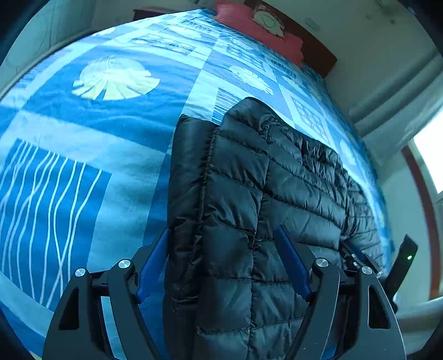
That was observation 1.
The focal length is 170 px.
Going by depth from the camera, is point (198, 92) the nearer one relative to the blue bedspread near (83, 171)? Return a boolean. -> False
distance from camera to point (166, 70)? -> Estimated at 229 mm.
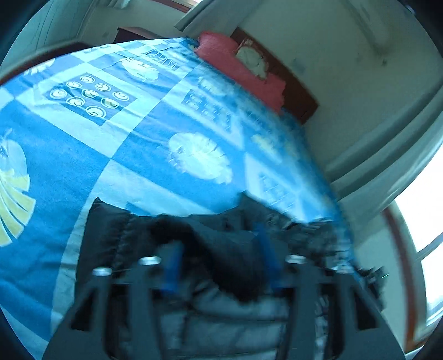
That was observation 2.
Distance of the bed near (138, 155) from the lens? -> Depth: 212 mm.
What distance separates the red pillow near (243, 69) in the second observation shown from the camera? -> That's 974 mm.
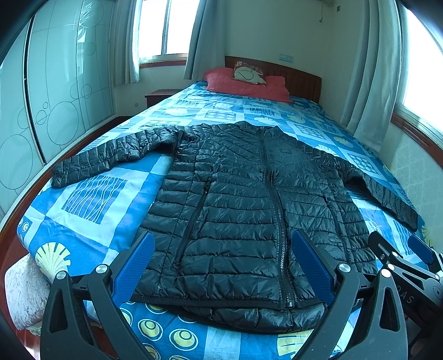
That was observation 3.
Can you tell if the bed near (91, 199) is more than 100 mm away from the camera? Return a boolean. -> True
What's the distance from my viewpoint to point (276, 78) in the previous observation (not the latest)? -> It's about 1198 mm away.
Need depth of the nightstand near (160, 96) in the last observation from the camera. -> 1562 mm from the camera.
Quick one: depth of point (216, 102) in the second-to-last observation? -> It's about 522 mm away.
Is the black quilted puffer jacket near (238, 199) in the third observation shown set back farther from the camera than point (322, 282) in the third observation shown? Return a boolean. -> True
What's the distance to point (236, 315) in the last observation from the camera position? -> Maybe 155 mm.
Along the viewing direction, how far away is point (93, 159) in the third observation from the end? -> 124 mm.
